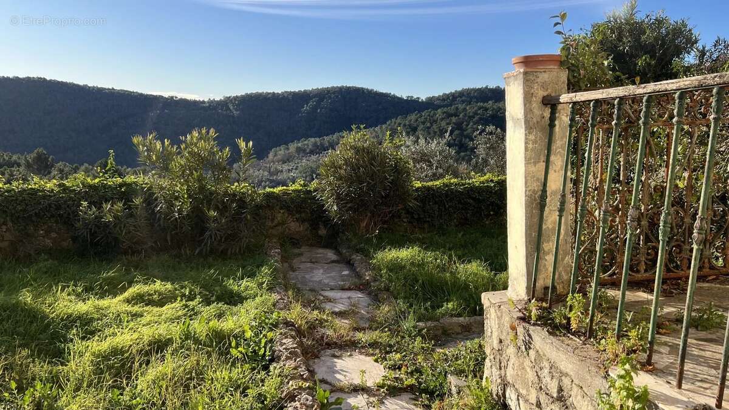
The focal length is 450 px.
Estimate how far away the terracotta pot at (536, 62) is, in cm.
222.9
